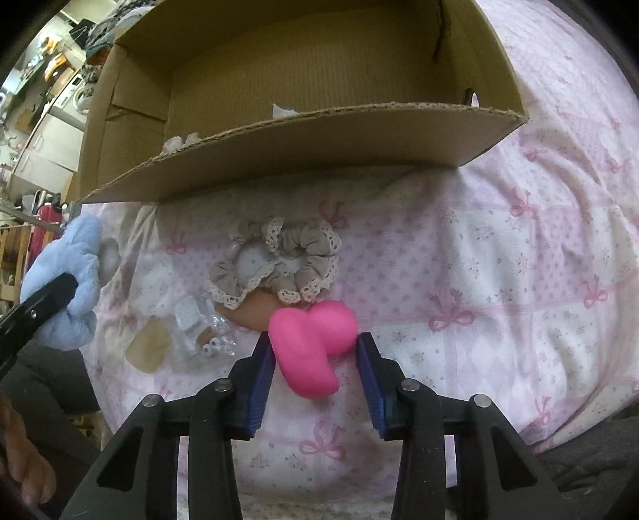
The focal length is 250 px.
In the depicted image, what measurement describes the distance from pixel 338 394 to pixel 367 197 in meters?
0.115

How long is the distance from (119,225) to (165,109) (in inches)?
5.61

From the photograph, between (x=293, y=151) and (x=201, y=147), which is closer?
(x=201, y=147)

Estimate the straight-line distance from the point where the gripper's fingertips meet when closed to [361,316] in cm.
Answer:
2.7

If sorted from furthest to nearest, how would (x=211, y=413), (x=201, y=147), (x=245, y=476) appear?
(x=245, y=476)
(x=201, y=147)
(x=211, y=413)

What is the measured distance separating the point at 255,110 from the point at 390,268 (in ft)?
0.553

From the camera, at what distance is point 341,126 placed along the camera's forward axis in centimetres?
7.9

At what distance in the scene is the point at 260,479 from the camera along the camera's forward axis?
4.19 inches

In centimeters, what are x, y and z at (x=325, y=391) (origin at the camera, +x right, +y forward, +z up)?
(0.3, 9.9, -4.9)

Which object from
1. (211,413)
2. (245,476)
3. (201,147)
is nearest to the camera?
(211,413)

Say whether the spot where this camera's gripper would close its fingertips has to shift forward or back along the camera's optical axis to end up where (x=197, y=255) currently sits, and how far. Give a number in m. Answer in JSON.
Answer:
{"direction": "forward", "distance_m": 0.045}

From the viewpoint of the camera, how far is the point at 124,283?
0.645ft

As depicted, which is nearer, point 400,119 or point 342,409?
point 400,119

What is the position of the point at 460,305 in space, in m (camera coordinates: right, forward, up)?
(0.074, 0.112, -0.015)

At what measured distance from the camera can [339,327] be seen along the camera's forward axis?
0.112 m

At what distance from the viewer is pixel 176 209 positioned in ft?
0.622

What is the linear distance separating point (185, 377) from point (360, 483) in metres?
0.138

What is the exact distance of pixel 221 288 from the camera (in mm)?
144

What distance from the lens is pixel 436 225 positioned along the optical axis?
12.5cm

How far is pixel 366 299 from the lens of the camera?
0.435 ft

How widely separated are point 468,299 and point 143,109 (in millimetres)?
324

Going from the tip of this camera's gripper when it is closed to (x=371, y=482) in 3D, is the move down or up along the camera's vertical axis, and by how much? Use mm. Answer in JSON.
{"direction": "down", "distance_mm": 71}

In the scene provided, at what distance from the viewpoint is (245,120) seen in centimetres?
17.2

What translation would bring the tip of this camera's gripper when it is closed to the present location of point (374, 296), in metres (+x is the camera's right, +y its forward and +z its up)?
(0.030, 0.002, 0.026)

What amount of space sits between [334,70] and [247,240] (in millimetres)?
154

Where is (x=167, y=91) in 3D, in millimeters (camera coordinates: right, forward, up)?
(-174, 183, 217)

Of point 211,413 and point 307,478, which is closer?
point 211,413
